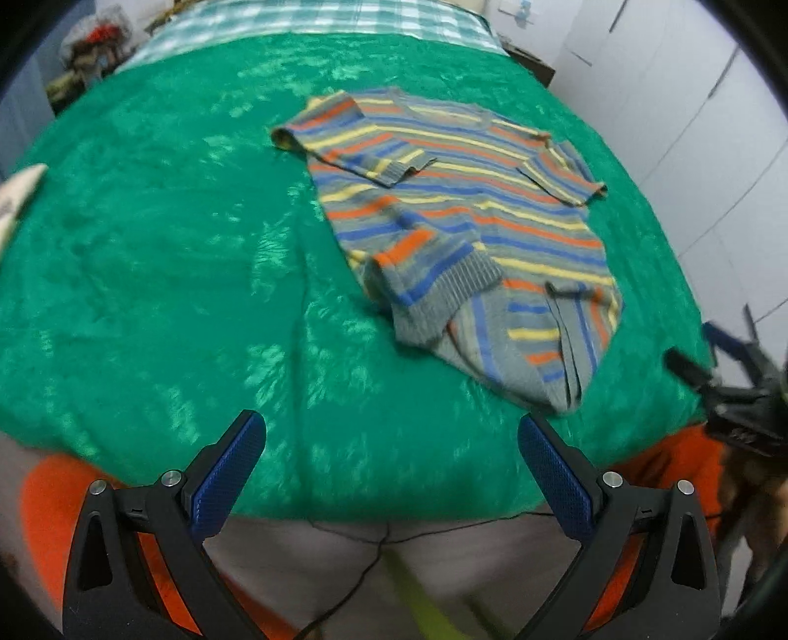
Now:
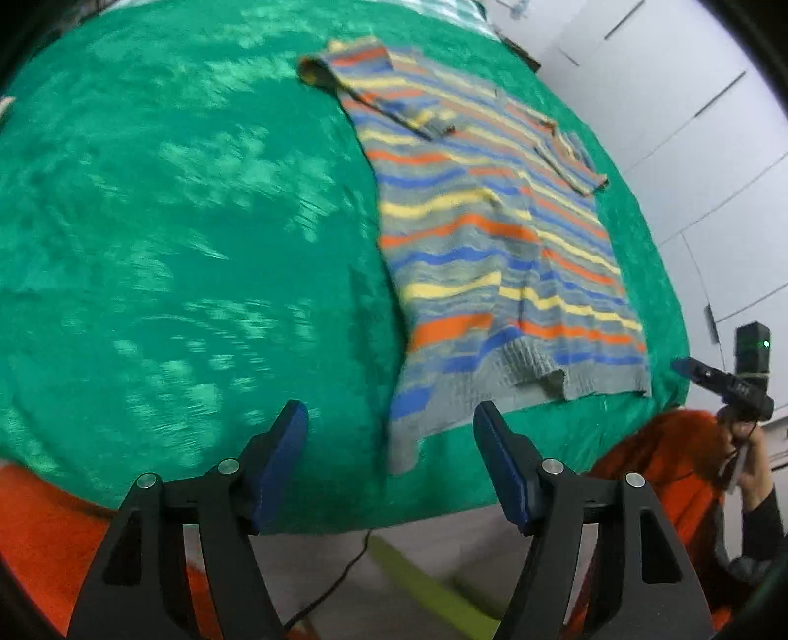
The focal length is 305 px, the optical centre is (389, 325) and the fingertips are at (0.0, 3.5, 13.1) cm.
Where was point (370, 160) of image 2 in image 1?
[329, 220]
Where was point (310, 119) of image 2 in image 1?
[279, 188]
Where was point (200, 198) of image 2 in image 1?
[194, 269]
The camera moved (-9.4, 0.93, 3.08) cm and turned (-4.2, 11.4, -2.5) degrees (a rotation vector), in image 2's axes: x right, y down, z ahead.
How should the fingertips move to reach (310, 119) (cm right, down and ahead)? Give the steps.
In image 1: (279, 188)
Lens distortion: noticeable, but triangulation still works here
With the camera's turn undone = (279, 188) rotated by (4.2, -11.4, 2.5) degrees = (206, 138)
Disparity in x = 206 - 310 = -104 px
Pixels from centre = 206 - 389 = -183 px
Depth = (focal length * move right - pixels from centre * move ahead) / disparity = (305 * (-9.4) - (-183) * 3.08) / (-104) = (-2867 - (-563.64)) / (-104) = -2303.36 / (-104) = 22.1 cm
Right of the camera ≈ -7.1 cm
Down from the camera ≈ -18.4 cm
From the fingertips = (right, down, depth) - fingertips = (-7.1, -18.4, 22.1) - (0.0, 3.5, 13.1) = (-7.1, -21.9, 9.0) cm
Between the fingers? no
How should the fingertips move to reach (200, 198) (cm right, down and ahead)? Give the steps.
In image 1: (194, 269)
Lens distortion: too large to triangulate
Depth by eye ≈ 16.1 cm
Right of the camera ≈ -12.6 cm
Down from the camera ≈ -8.5 cm
From the fingertips = (right, down, depth) - fingertips = (-12.6, -8.5, 16.1) - (0.0, 3.5, 13.1) = (-12.6, -12.0, 3.0) cm
Between the fingers? no
